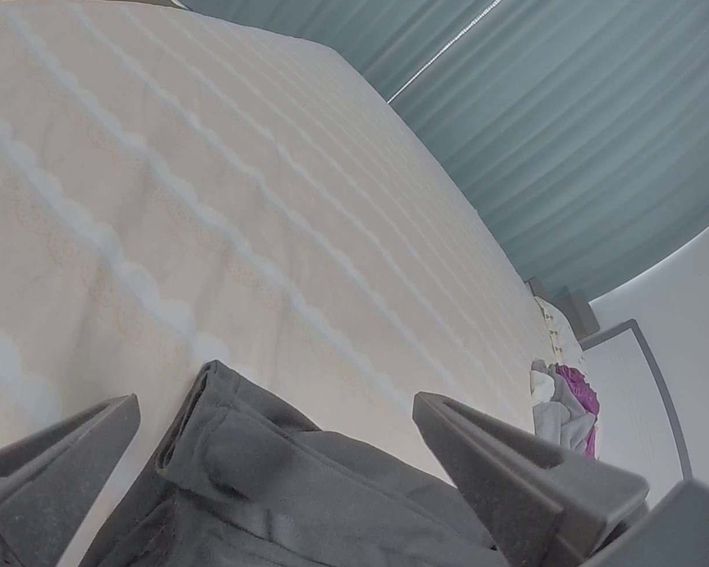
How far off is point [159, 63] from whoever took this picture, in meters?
It's roughly 0.219 m from the lens.
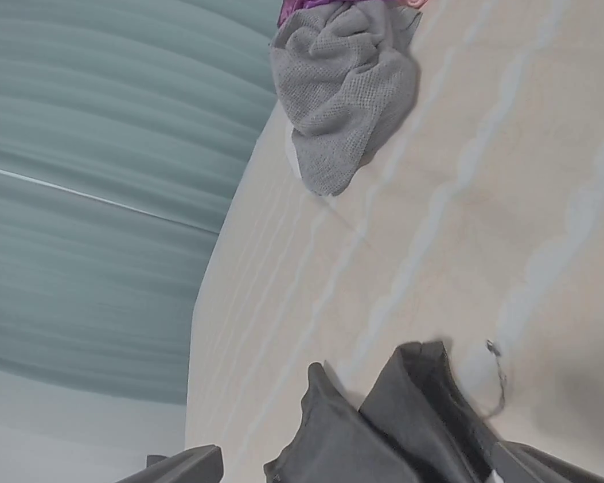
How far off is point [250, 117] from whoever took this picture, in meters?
It's roughly 1.392 m from the lens.
